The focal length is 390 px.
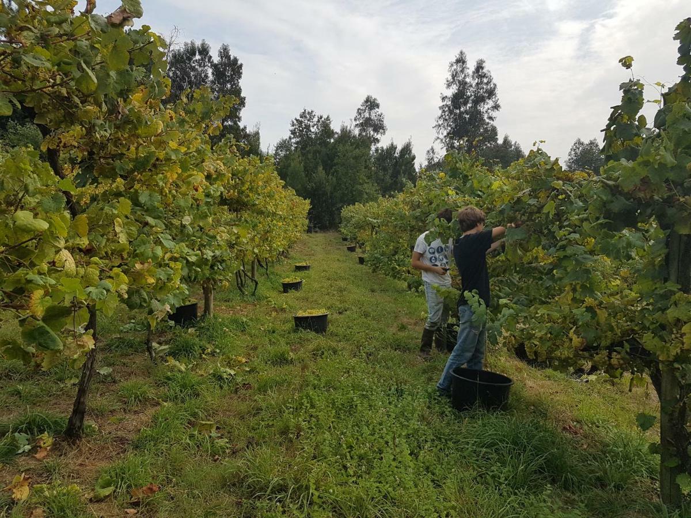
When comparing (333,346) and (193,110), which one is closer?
(193,110)

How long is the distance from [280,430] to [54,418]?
167cm

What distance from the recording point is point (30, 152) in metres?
1.62

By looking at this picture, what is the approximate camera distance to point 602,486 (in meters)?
2.56

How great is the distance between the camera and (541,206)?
243 centimetres

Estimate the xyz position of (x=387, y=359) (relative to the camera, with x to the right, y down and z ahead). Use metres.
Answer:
(0.49, 1.17, 4.58)

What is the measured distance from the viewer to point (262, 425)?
308 cm

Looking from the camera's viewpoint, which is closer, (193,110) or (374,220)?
(193,110)

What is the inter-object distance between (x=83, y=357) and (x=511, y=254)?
7.76 ft

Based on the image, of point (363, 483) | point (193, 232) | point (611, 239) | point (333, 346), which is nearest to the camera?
point (611, 239)

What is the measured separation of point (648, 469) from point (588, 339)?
1.32 m

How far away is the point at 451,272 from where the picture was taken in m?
4.78

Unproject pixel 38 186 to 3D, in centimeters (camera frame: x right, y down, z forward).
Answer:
(-110, -26, 141)

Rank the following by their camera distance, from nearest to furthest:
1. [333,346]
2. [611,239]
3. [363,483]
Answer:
[611,239] < [363,483] < [333,346]

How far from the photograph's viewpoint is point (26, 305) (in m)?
1.29

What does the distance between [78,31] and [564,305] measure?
2766mm

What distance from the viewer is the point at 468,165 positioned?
6.57 m

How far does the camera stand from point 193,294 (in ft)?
24.2

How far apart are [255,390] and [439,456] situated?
181cm

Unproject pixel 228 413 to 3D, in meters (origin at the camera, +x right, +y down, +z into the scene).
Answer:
(-0.99, 1.32, 3.34)

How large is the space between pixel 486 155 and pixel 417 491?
4058 centimetres

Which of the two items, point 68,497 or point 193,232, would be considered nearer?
point 68,497

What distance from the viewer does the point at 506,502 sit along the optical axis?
91.0 inches
